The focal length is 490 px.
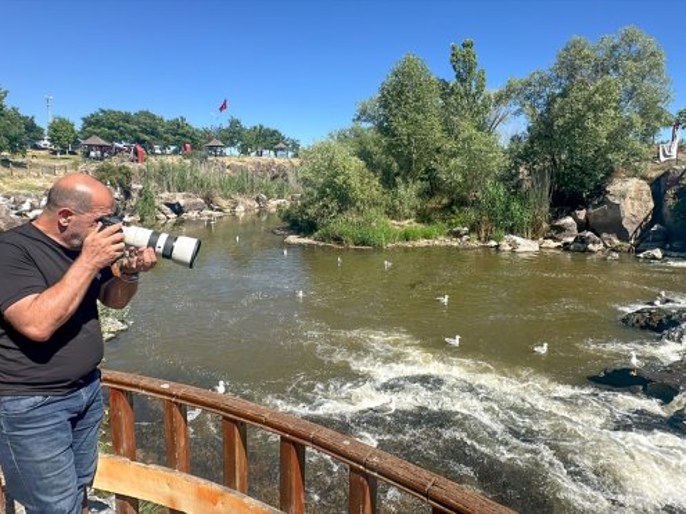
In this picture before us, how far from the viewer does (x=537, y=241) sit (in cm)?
2809

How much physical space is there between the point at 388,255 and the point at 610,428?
57.6 feet

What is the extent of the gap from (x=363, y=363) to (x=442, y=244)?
59.4 feet

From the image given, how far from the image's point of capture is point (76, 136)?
207 feet

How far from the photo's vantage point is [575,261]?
24.3 m

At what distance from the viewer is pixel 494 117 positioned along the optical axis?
3817 cm

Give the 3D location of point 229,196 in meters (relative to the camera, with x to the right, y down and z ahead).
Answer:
(-11.86, -6.36, 51.71)

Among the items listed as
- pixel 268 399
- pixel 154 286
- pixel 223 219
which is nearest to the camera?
pixel 268 399

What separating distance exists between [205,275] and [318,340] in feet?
30.5

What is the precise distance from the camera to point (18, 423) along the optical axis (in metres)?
2.23

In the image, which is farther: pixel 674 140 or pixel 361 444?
pixel 674 140

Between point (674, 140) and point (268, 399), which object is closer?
point (268, 399)

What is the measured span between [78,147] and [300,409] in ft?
236

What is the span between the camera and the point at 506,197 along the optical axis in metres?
29.2

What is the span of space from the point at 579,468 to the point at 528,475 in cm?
82

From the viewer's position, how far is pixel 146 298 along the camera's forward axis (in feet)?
55.0

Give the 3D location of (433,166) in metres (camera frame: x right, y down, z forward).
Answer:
(5.94, -5.94, 32.60)

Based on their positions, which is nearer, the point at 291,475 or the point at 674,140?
the point at 291,475

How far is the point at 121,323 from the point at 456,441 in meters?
9.80

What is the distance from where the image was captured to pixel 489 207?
29182 mm

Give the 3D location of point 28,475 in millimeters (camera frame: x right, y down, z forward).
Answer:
(-1454, 1012, 2293)

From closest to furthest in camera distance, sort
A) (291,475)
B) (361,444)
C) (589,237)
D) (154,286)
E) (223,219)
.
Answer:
1. (361,444)
2. (291,475)
3. (154,286)
4. (589,237)
5. (223,219)

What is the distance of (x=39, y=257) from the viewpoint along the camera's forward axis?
222cm
